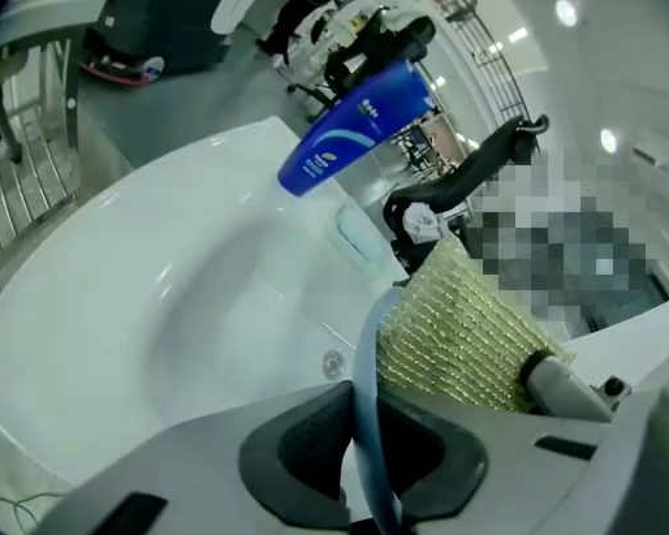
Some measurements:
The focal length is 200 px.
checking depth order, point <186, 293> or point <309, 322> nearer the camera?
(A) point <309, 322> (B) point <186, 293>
B
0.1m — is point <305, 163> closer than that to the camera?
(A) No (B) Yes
A
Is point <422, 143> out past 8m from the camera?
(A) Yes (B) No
B
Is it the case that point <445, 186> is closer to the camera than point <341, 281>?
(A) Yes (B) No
B
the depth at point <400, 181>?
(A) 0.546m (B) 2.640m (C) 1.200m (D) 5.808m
B
